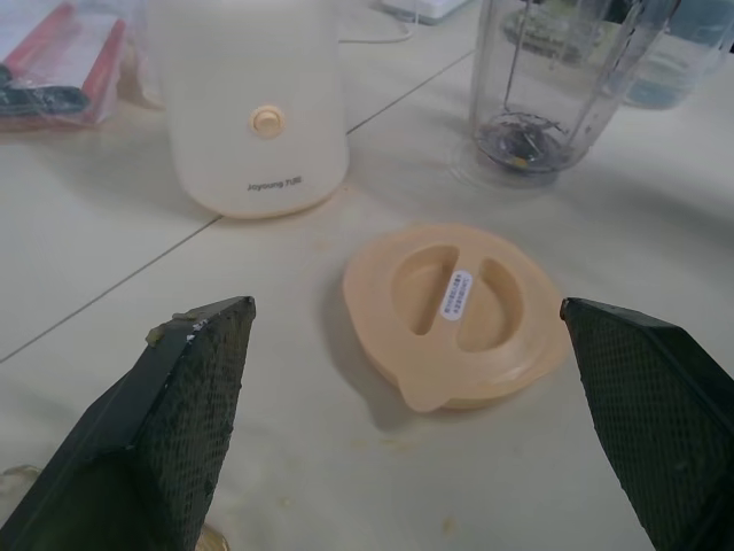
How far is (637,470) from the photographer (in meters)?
0.07

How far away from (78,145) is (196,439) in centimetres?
42.8

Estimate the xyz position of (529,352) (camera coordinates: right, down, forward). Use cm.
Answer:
(9.4, 4.3, 26.0)

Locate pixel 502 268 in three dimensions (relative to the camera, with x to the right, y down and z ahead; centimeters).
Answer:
(8.8, -0.7, 29.2)

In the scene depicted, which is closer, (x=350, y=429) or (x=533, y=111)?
(x=350, y=429)

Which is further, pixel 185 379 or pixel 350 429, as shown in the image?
pixel 350 429

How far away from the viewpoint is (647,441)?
7.1 centimetres

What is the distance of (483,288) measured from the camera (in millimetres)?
297

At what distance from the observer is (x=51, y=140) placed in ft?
1.32

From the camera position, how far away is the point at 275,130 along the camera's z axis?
0.29 m

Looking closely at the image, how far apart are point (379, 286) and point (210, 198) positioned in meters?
0.14

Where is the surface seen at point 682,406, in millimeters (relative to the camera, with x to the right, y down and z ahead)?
(45, 18, 63)

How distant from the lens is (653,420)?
0.07 meters

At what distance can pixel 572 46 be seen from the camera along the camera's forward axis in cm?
27.6

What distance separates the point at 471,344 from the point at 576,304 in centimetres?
17.4

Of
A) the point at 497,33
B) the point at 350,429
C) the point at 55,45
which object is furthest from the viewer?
the point at 55,45

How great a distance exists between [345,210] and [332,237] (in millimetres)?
32

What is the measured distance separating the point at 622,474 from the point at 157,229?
1.086 feet

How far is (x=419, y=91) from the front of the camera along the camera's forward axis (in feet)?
1.55

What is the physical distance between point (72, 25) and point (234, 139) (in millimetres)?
303

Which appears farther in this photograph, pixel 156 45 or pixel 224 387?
pixel 156 45

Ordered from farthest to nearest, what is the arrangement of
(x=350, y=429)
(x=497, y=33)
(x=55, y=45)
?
(x=55, y=45)
(x=497, y=33)
(x=350, y=429)

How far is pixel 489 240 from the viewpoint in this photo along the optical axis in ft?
1.00
